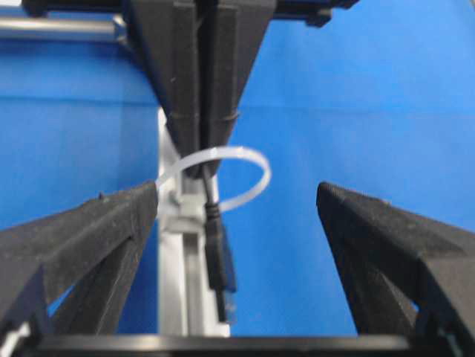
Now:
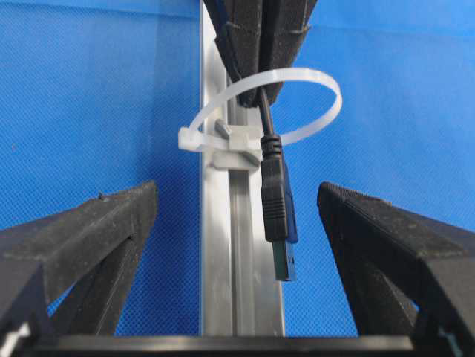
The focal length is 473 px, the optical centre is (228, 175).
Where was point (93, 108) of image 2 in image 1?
[63, 184]
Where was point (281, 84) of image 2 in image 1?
[219, 160]
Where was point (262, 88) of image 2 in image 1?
[203, 164]
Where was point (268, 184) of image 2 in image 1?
[210, 243]
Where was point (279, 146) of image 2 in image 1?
[217, 211]
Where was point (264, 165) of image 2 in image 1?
[207, 227]
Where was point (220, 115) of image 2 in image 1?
[174, 185]
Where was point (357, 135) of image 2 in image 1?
[297, 199]
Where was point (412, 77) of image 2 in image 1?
[344, 147]
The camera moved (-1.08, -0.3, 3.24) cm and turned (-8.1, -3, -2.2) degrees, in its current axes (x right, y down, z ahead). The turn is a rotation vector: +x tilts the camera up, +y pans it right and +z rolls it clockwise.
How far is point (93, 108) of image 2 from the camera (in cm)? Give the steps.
Match in image 1: (63, 184)
Lens distortion: small
Corrected for the turn = (63, 184) rotated by (8.1, 3, 2.2) degrees = (90, 111)
Parallax in x = 90 − 93 = -3 px, too small to triangulate
Depth ≈ 22.7 cm
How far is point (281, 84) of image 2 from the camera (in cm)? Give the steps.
Match in image 1: (219, 160)
Lens distortion: small
Corrected for the turn = (219, 160) rotated by (8.1, 3, 2.2) degrees = (246, 92)
Parallax in x = 246 − 281 = -35 px
Pixels from centre = 246 − 228 = 18 px
Depth = (focal length × move right − pixels from centre × move ahead) / parallax = (473 × (-1.08) − 18 × 3.24) / (-35) = (-510.84 − 58.32) / (-35) = -569.16 / (-35) = 16.3 cm
